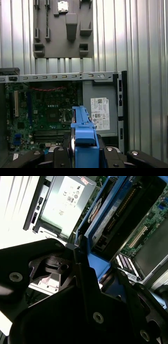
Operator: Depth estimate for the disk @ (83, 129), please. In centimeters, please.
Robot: Looks like 12.9 centimetres.
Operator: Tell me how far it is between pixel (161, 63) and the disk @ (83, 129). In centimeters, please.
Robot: Estimated: 48.6 centimetres.
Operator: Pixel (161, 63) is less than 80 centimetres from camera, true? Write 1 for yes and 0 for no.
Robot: 1
